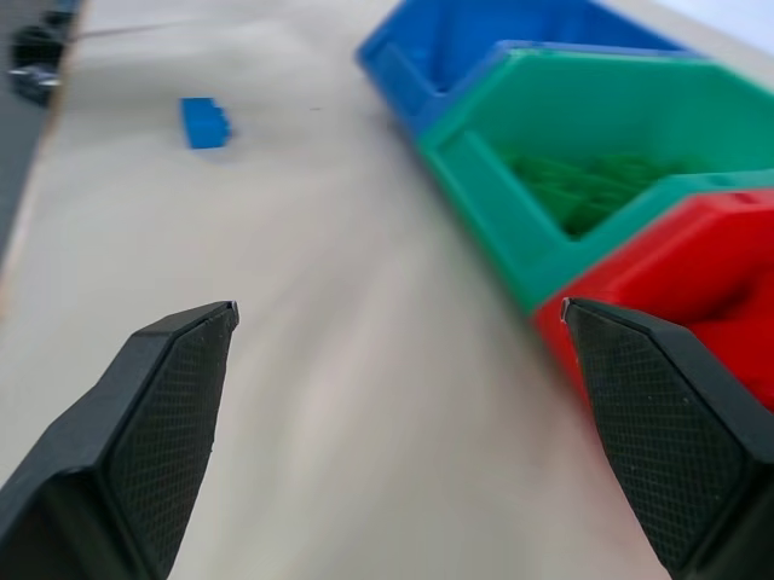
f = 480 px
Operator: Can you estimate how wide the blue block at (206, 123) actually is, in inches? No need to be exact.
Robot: About 1 in, judging by the image.
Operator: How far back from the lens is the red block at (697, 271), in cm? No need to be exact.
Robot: Around 16 cm.
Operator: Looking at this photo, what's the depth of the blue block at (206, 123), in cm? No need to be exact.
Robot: Close to 26 cm.
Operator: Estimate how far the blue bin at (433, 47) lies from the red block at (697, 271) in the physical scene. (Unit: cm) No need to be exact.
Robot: Looks like 24 cm.
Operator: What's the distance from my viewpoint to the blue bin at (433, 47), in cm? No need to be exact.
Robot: The blue bin at (433, 47) sits about 33 cm away.
